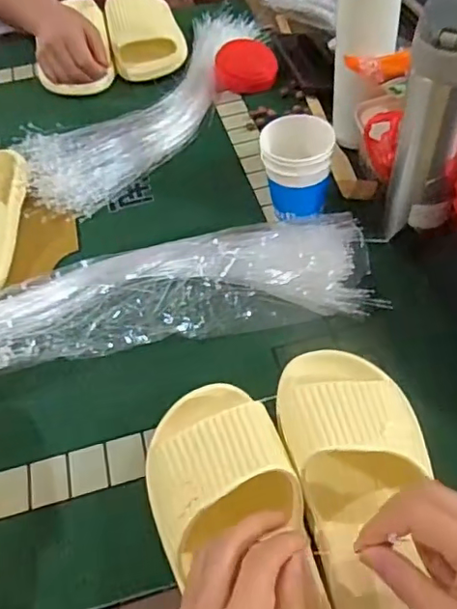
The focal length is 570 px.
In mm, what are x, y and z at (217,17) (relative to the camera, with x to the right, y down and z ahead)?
(-16, -468, 938)

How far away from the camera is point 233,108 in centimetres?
78.2

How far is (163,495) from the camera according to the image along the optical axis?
0.396 meters

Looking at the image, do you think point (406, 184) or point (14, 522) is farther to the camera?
point (406, 184)

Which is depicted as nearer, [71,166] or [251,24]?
[71,166]

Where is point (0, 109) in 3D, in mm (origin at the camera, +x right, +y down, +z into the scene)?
(-333, -286, 857)

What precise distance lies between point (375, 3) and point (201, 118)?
0.279 m

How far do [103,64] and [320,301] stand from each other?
0.524 m

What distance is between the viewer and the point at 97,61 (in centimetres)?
81.0

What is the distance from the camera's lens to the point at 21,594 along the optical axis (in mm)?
408

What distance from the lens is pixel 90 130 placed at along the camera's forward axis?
0.761 meters

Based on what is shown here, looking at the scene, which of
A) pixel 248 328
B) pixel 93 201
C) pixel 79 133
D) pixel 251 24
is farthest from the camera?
pixel 251 24

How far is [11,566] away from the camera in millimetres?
422

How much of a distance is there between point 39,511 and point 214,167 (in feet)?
1.432

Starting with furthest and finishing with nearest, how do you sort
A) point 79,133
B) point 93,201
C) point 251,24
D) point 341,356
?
point 251,24 > point 79,133 > point 93,201 > point 341,356

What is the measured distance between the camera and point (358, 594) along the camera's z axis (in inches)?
14.44

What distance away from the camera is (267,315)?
52.8cm

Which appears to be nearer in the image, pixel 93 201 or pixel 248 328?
pixel 248 328

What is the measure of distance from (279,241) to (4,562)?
0.345 metres

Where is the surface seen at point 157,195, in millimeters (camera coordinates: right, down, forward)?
(-84, -130, 684)

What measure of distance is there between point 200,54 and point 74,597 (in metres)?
0.736

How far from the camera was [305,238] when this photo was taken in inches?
20.95

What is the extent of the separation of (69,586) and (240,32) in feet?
2.604
